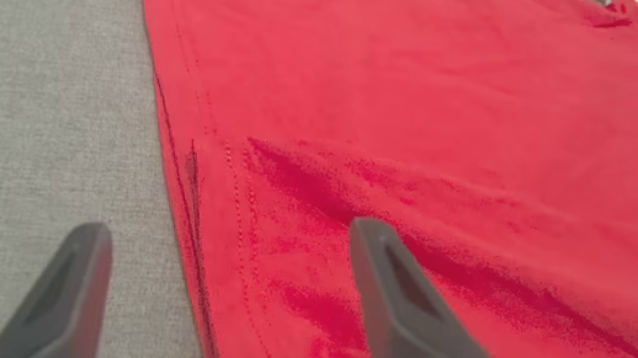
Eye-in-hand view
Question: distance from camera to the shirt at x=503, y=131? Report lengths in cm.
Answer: 25.4 cm

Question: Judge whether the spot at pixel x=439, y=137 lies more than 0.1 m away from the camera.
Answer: yes

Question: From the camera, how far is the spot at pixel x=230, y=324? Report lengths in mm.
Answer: 167 mm

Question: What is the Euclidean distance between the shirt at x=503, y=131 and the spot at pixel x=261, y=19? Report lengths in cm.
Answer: 11.5 cm

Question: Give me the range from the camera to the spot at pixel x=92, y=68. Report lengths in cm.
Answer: 23.0 cm

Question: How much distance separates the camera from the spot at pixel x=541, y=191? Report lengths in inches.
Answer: 9.3 in

